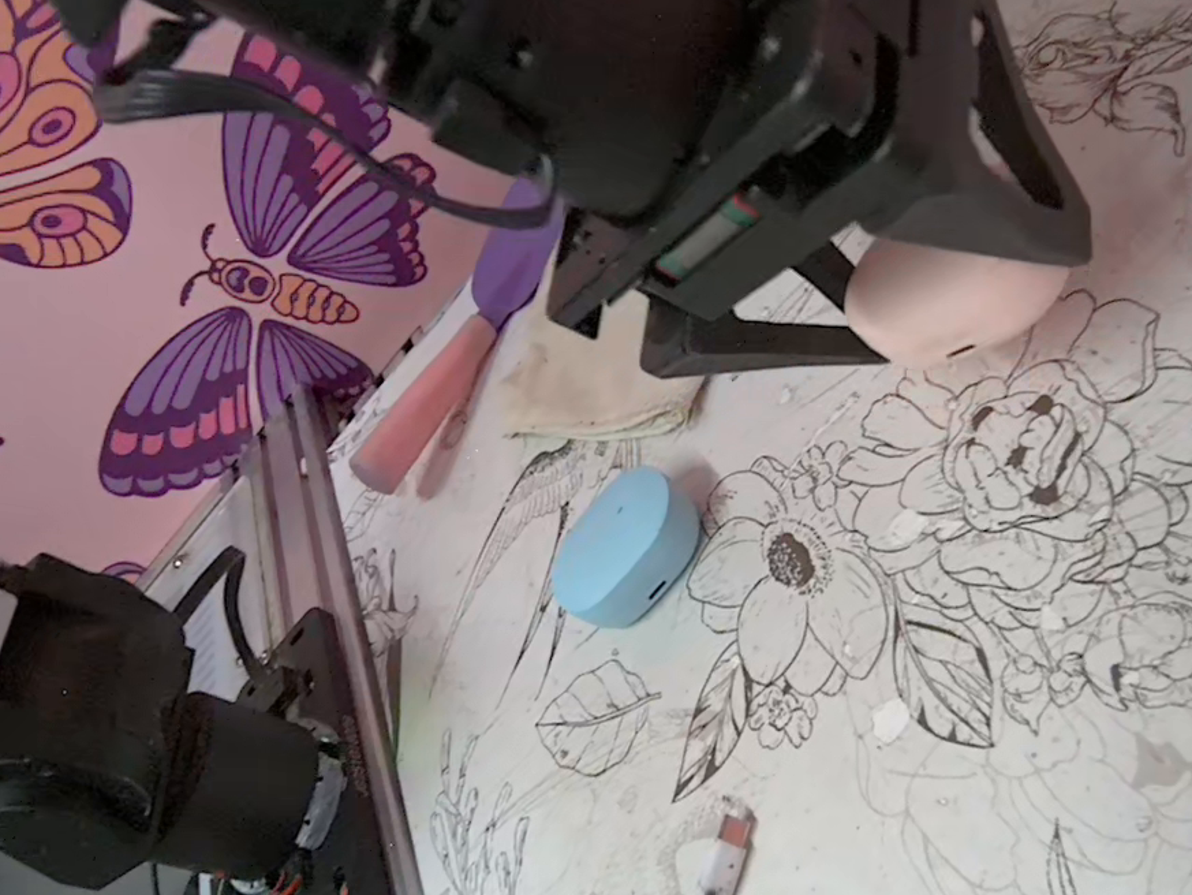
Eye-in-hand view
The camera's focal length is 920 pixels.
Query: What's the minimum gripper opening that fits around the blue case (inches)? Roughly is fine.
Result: 2in
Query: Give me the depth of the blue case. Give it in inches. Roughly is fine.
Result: 13in
